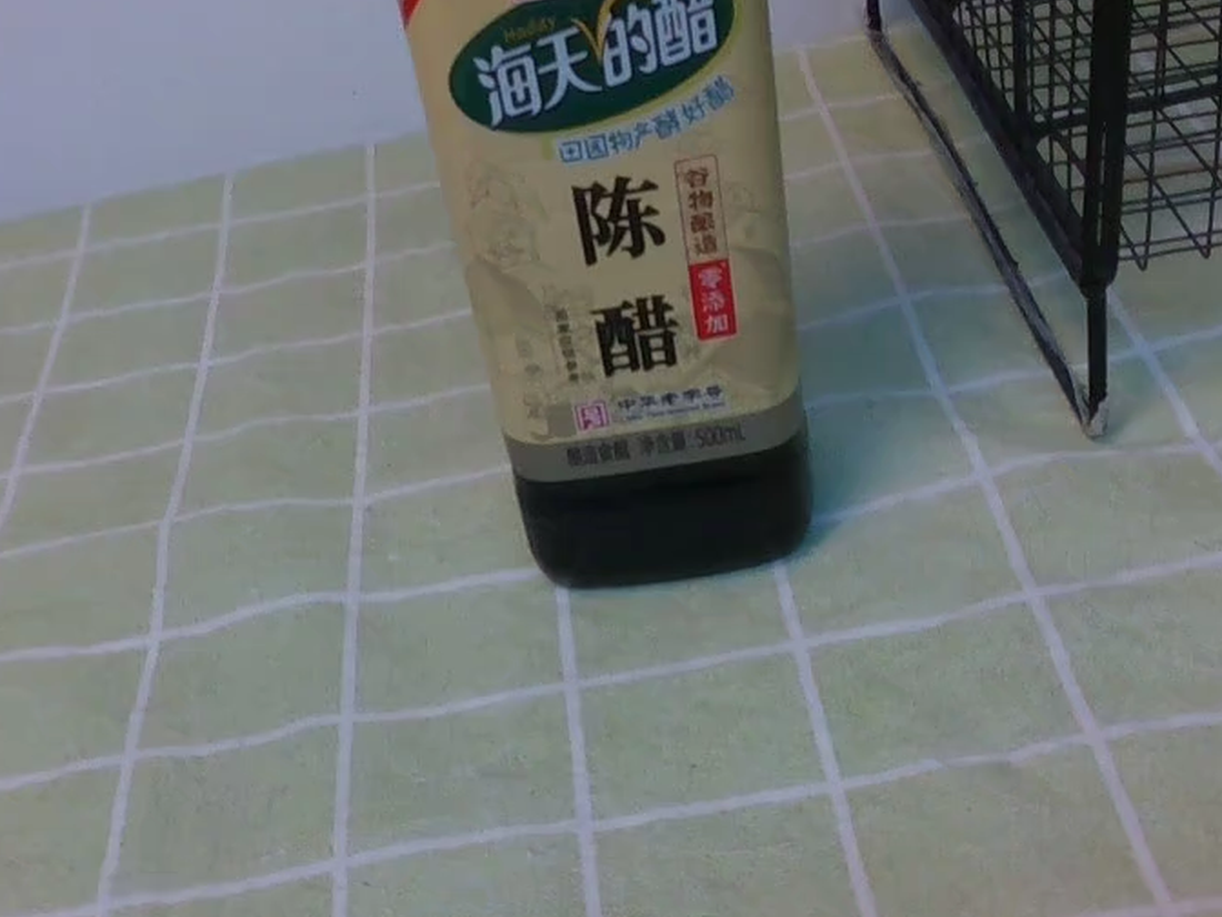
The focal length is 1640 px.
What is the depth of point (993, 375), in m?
0.408
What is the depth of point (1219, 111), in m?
0.459
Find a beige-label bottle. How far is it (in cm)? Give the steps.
Pixel: (619, 277)
Endpoints: (465, 280), (787, 251)
Apparent span = √((787 − 465)² + (280 − 251)²) = 323 px
Physical span ≈ 6.5 cm
Depth = focal length × physical span ÷ apparent span = 1640 × 6.5 ÷ 323 = 33.0 cm
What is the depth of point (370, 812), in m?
0.330
